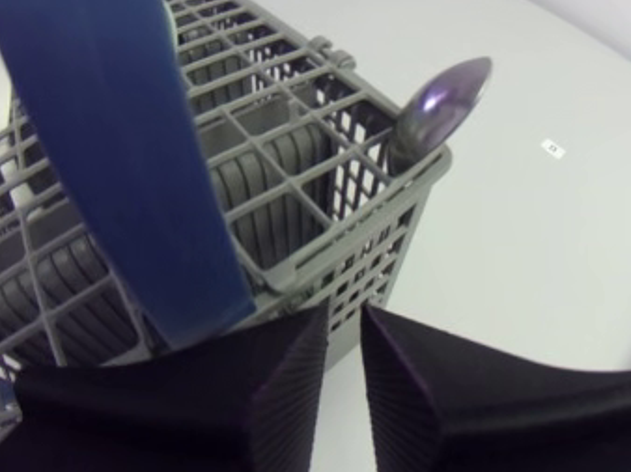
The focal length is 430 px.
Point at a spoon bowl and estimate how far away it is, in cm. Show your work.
Location: (445, 103)
Endpoints: (419, 90), (456, 127)
Size in pixels = sqrt((456 - 419)^2 + (127 - 90)^2) = 52 px
Real size: about 1.7 cm
Distance = focal length * real size / size in pixels = 430 * 1.7 / 52 = 14.1 cm
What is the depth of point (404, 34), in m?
0.385
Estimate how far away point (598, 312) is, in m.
0.212
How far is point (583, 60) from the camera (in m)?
0.398
